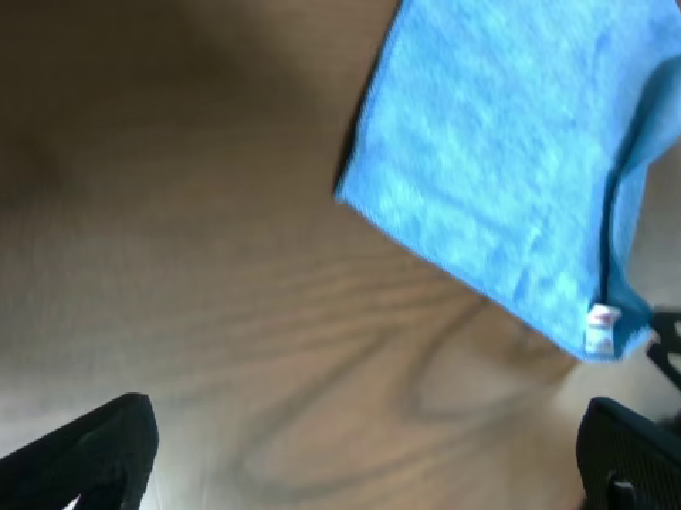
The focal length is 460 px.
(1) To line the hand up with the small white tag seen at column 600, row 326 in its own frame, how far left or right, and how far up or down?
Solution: right: 17.5 cm, down: 12.2 cm
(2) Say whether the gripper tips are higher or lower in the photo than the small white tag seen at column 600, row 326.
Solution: lower
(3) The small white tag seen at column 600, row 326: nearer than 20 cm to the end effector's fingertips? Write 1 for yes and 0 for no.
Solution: 0
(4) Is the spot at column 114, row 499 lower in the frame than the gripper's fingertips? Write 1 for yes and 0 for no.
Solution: 1
